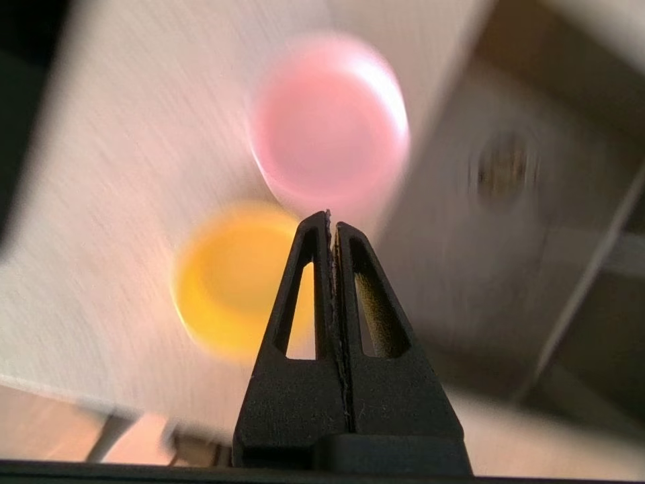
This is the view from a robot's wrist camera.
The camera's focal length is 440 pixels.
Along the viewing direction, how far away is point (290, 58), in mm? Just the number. 365
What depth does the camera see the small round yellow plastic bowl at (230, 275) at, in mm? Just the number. 380
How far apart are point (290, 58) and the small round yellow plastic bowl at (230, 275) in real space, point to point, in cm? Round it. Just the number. 19
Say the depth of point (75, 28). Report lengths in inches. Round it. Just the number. 12
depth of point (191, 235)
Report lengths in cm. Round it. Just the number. 37
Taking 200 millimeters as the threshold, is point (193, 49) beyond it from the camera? yes
